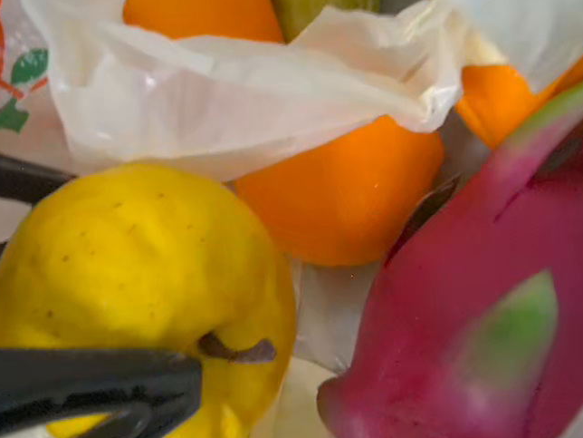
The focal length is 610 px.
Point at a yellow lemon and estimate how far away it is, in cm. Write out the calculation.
Location: (133, 276)
Edges: (49, 196), (253, 425)
Size in pixels = sqrt((253 - 49)^2 + (425 - 196)^2) = 307 px
True size ≈ 7.2 cm
Depth = focal length * true size / size in pixels = 610 * 7.2 / 307 = 14.3 cm
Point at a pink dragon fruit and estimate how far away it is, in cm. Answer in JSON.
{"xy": [500, 333], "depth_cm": 13.0}
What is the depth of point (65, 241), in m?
0.134
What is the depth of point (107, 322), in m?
0.130
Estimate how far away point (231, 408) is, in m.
0.150
